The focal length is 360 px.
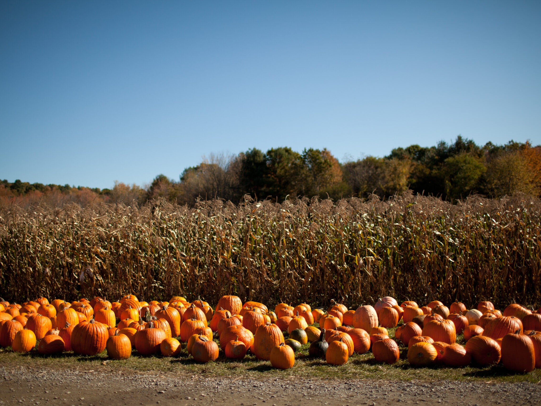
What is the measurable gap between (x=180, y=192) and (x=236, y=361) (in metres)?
32.5

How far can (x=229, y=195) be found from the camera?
32.5 meters

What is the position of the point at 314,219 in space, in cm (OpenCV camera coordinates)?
(79, 30, 645)

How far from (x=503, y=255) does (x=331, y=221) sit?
2822 mm

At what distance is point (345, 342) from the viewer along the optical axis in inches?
144

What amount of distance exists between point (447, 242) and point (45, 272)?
7.04m

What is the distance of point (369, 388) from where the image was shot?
3002 millimetres

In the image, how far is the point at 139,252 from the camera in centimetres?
638

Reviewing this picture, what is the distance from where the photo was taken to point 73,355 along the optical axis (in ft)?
12.8

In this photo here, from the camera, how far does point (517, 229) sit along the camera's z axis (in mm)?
6054

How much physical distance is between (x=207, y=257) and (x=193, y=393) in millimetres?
3313

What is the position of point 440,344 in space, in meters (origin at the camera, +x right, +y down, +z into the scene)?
(1.68, 1.40, 3.59)

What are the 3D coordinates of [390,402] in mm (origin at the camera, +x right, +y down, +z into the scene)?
(900, 1501, 2718)

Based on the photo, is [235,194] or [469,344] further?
[235,194]

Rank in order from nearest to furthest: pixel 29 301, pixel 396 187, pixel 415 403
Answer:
pixel 415 403, pixel 29 301, pixel 396 187

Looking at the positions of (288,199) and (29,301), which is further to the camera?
(288,199)

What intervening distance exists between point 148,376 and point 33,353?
172 centimetres

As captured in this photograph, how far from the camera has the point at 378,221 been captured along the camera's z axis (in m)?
6.47

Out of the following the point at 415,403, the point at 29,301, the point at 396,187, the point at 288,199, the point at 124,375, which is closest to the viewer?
the point at 415,403

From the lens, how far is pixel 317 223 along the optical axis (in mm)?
6278

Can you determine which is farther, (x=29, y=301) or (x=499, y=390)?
(x=29, y=301)

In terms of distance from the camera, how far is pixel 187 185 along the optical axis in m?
35.2

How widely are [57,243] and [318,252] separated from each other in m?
4.80
